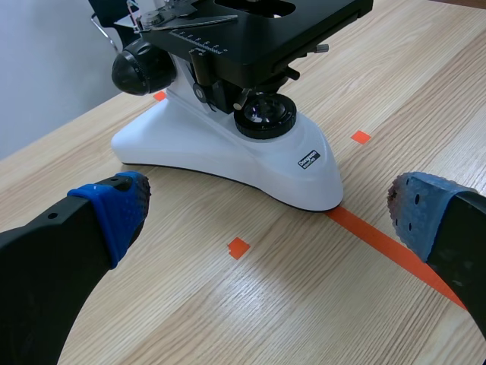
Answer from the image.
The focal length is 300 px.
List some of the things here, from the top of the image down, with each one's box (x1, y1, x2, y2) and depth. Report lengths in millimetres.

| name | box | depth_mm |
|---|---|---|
| white and black microscope | [112, 0, 373, 211] | 192 |
| orange tape piece | [153, 91, 166, 101] | 508 |
| orange tape piece | [351, 131, 371, 144] | 384 |
| orange tape piece | [326, 207, 465, 309] | 278 |
| orange tape piece | [228, 237, 250, 260] | 309 |

